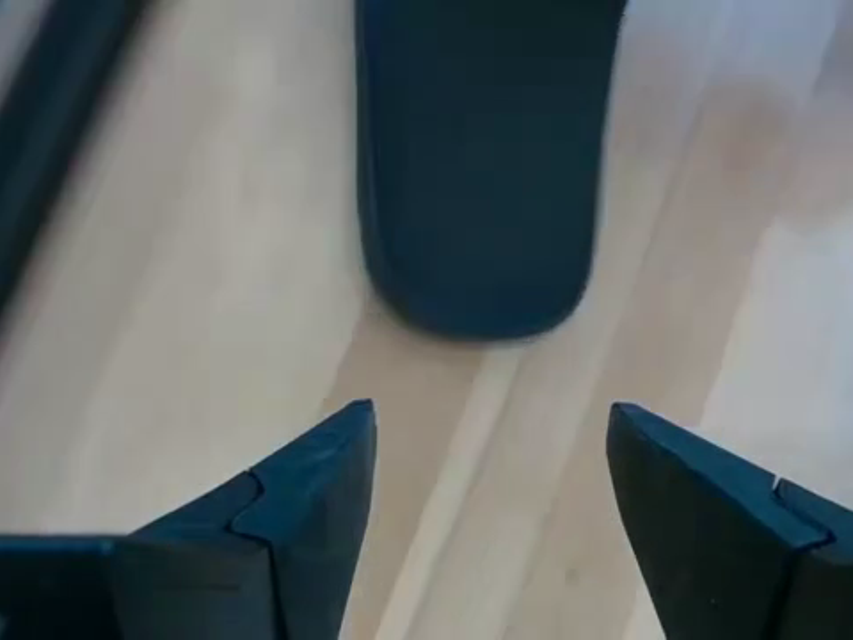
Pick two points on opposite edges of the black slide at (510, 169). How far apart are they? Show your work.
True size ≈ 9.2 cm
Edge pixels: (359, 169), (597, 169)
Apparent size = 597 − 359 = 238 px
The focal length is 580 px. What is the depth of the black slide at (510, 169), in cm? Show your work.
Depth = focal length × true size / apparent size = 580 × 9.2 / 238 = 22.4 cm
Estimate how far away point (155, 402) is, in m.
0.187
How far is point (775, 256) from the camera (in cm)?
24.3
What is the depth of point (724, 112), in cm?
23.9
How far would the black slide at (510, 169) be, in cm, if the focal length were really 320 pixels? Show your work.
Depth = focal length × true size / apparent size = 320 × 9.2 / 238 = 12.4 cm
